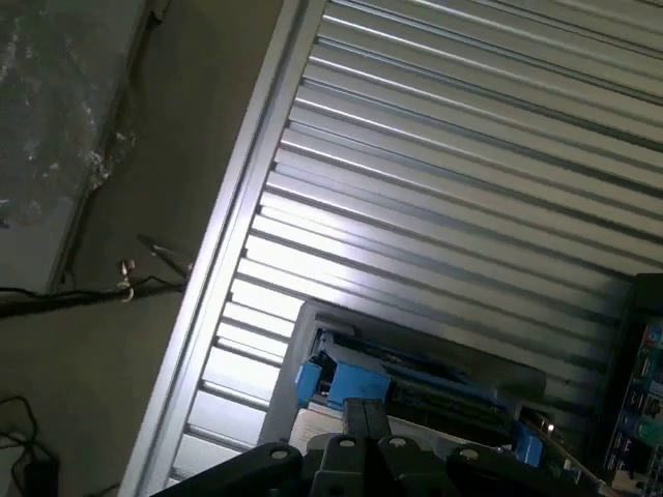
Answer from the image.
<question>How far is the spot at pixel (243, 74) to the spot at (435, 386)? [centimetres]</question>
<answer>Somewhere around 120.7 centimeters.</answer>
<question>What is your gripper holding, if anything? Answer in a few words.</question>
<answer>Nothing that can be seen</answer>
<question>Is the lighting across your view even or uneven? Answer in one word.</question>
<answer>Uneven</answer>
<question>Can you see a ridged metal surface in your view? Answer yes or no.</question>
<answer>Yes</answer>
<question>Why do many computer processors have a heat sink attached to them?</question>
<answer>A heat sink draws heat away from the processor so it doesn't overheat.</answer>
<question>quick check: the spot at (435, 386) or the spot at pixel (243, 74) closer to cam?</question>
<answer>It's the spot at (435, 386).</answer>
